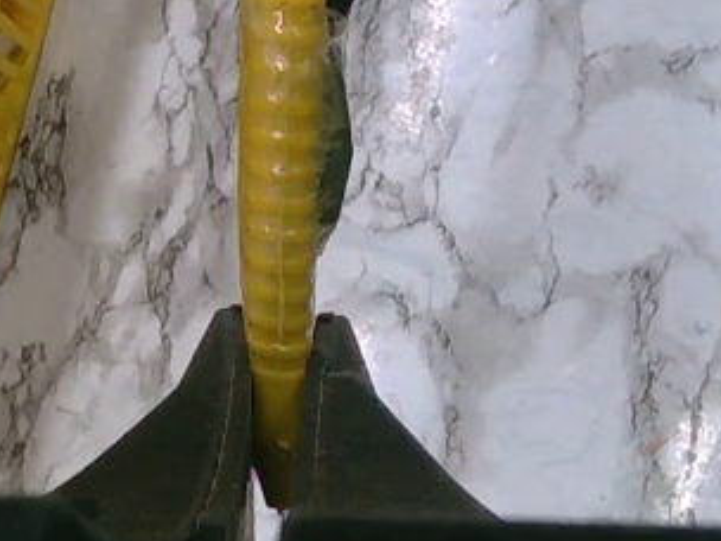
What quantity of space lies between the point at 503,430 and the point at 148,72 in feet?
0.710

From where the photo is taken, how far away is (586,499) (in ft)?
1.247

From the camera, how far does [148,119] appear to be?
1.326 ft

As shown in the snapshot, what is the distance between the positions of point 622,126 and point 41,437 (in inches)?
11.06

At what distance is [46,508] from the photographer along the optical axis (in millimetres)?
36

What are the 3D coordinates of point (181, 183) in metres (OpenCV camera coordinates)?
(-0.078, -0.038, 0.402)

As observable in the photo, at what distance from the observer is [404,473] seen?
0.085 meters

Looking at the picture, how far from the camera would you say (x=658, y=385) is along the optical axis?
1.242 feet

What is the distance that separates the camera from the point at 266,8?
0.096 m

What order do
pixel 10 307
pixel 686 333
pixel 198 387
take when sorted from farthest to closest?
pixel 10 307 → pixel 686 333 → pixel 198 387

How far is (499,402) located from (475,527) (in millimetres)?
358

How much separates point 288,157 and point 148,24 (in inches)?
12.94

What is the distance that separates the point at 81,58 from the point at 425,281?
0.183m

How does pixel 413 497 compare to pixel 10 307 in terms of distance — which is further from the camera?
pixel 10 307

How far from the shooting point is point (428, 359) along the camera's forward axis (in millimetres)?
388

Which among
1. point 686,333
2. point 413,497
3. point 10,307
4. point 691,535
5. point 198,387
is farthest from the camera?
point 10,307

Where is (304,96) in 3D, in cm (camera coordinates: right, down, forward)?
(-0.6, -1.9, 10.1)

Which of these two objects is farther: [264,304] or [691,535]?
[264,304]

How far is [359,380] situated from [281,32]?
0.043 m

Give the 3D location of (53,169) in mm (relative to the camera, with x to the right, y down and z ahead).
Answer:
(-137, -45, 408)

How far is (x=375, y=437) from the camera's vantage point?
94mm

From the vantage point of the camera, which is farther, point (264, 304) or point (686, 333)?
point (686, 333)

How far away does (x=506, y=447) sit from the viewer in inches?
15.12
